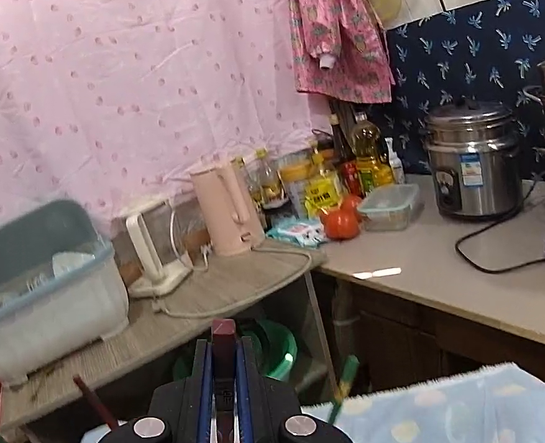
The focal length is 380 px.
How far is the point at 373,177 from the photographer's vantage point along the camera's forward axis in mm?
1144

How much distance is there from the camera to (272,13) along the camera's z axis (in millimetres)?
1212

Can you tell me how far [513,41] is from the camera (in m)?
0.793

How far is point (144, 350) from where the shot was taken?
2.260ft

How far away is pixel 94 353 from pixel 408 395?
0.620 meters

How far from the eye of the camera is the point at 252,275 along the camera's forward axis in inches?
35.02

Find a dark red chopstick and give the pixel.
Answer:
(224,337)

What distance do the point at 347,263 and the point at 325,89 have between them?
617mm

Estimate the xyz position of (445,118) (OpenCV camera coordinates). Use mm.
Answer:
(408, -246, 820)

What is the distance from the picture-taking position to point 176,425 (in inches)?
2.99

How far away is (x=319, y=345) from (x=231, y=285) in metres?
0.331

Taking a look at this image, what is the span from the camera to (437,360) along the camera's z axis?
0.852 m

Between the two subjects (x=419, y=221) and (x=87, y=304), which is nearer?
(x=87, y=304)

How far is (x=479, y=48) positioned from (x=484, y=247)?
57.3cm

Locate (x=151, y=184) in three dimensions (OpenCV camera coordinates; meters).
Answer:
(-0.337, -0.109, 1.044)

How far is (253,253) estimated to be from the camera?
1015 millimetres

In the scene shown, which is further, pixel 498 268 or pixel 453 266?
pixel 453 266

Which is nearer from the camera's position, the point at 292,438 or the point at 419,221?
the point at 292,438
